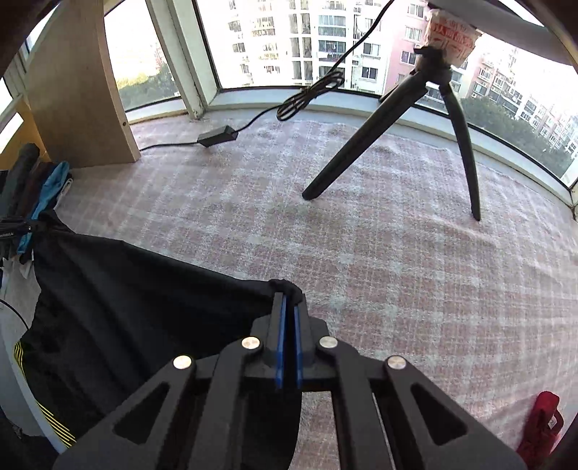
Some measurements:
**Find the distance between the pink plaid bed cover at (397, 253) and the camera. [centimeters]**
19.3 centimeters

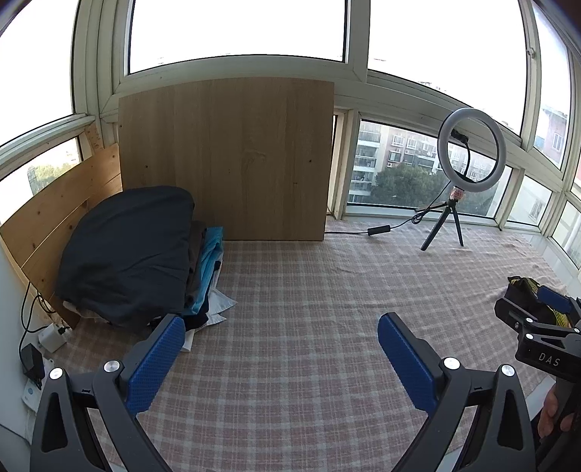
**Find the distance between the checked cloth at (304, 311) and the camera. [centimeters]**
43.6 centimeters

